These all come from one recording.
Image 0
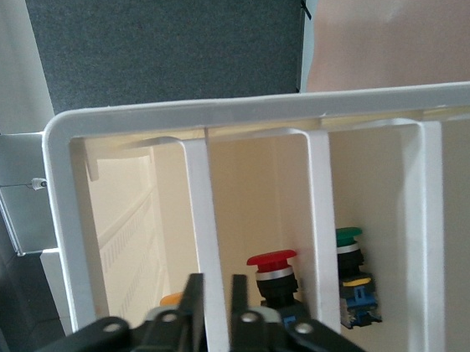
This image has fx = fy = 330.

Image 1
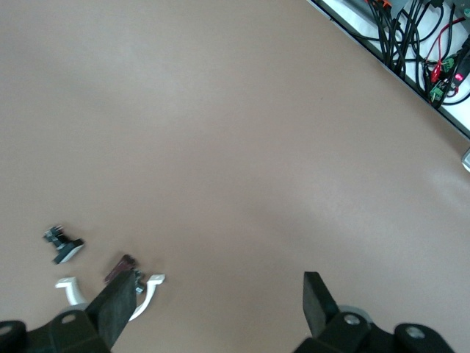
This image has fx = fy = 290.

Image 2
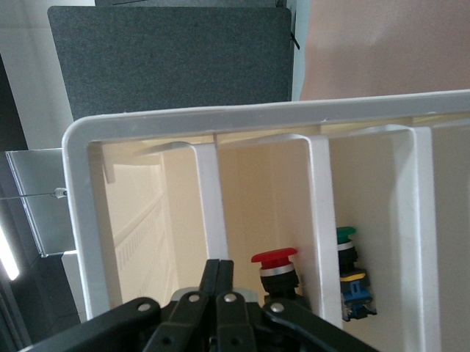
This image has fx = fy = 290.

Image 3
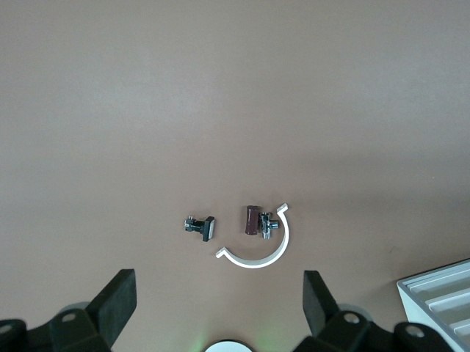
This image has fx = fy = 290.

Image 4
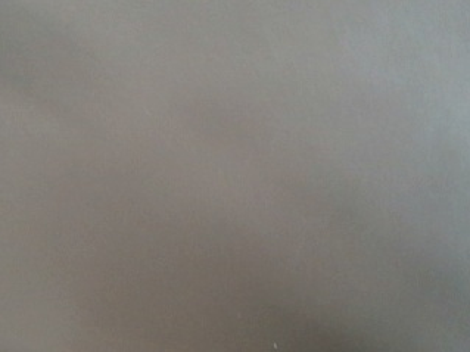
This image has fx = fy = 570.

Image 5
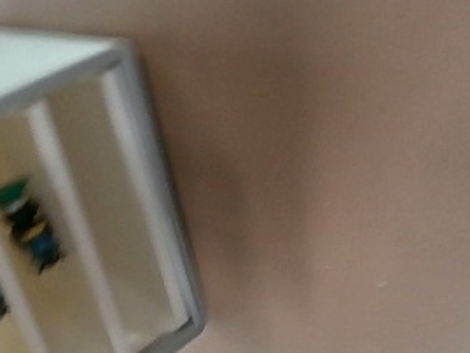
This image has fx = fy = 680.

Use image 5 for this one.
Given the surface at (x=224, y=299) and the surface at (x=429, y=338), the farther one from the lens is the surface at (x=224, y=299).
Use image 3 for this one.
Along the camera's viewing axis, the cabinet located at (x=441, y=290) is 63.4 cm out.
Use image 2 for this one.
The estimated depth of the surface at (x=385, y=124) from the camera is 18.1 cm.
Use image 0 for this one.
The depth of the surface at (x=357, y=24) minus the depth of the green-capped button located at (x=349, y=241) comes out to 14.6 cm.
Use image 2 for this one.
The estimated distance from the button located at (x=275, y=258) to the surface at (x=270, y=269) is 1.0 cm.
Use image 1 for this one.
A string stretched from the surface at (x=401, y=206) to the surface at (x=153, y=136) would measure 50.6 cm.
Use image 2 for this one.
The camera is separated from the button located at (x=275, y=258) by 22.7 cm.
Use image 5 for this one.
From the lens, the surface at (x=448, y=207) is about 35.1 cm away.
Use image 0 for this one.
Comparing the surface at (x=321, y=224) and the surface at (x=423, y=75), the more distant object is the surface at (x=423, y=75).
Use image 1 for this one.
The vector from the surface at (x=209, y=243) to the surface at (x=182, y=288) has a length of 10.9 cm.
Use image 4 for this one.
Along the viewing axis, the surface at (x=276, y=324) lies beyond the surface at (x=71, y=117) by 6.0 cm.
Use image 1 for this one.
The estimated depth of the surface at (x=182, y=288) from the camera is 56.8 cm.
